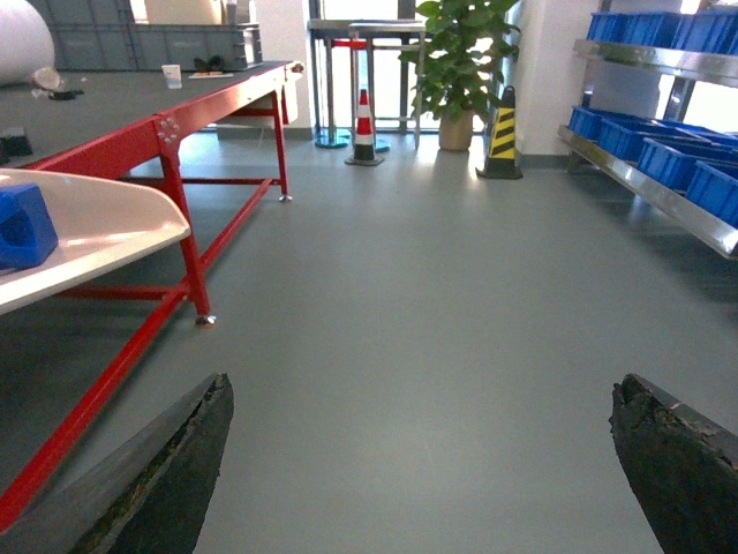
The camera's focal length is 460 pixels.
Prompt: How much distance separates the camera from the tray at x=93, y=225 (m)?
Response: approximately 0.317 m

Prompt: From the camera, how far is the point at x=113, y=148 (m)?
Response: approximately 1.173 m

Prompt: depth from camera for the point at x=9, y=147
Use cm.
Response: approximately 97.8 cm

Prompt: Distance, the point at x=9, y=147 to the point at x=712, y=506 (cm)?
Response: approximately 128.3 cm

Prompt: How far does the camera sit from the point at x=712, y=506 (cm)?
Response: approximately 7.1 cm

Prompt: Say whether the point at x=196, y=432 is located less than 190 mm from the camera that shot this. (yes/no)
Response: yes

